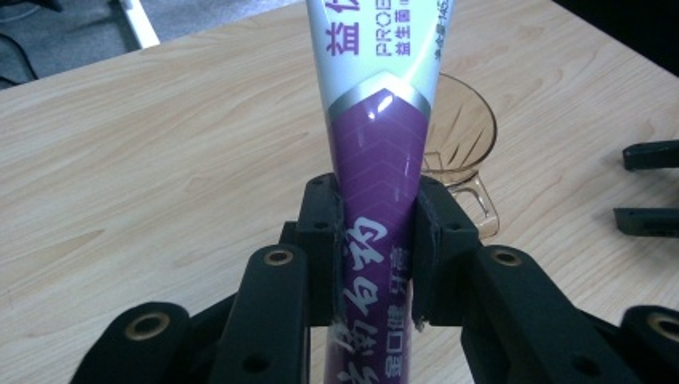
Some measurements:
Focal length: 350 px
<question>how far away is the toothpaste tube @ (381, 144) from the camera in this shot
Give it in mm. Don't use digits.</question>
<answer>Eighty-four millimetres.</answer>
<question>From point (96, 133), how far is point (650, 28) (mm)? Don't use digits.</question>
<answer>One thousand three hundred millimetres.</answer>
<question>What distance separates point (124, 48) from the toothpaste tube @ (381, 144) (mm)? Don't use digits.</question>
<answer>One thousand five hundred fifty-five millimetres.</answer>
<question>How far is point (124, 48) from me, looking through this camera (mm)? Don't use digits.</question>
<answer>One thousand two hundred ninety-six millimetres.</answer>
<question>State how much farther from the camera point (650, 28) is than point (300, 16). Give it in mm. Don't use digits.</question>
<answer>Five hundred thirty-four millimetres.</answer>
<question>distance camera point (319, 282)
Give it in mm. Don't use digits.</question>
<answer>Seventy-nine millimetres.</answer>
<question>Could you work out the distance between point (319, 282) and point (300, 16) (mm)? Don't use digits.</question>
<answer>Four hundred one millimetres.</answer>
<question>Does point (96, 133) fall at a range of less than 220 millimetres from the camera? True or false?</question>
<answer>False.</answer>
